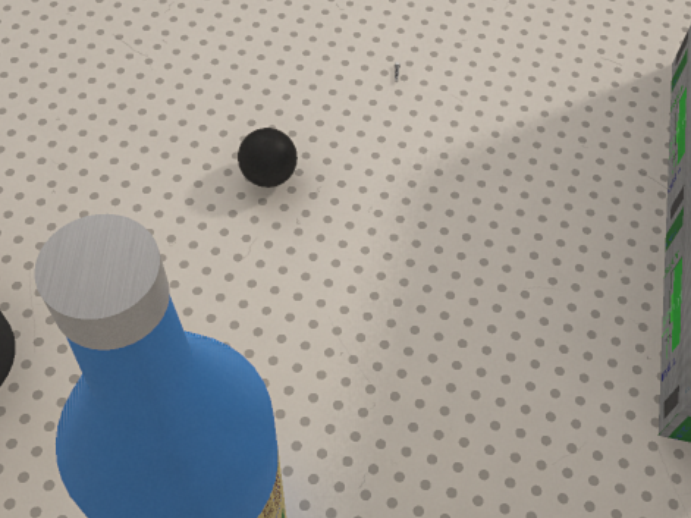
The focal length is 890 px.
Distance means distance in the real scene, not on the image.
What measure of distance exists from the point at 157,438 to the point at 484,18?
0.51 m

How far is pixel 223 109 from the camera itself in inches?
25.01

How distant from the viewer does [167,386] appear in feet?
0.85

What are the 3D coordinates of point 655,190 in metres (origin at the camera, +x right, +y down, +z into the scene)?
(0.214, -0.048, 0.608)

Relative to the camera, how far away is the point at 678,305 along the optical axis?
527 millimetres

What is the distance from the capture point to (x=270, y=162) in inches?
22.49

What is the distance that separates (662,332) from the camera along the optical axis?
551mm

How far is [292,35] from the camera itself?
67.4cm

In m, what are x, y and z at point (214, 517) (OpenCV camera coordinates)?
(-0.044, 0.086, 0.304)

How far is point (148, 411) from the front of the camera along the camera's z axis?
265 millimetres

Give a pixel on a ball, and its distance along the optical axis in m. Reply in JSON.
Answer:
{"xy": [267, 157], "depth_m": 0.571}

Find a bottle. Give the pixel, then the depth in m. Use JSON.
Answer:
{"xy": [162, 426], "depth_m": 0.272}

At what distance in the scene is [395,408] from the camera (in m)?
0.52
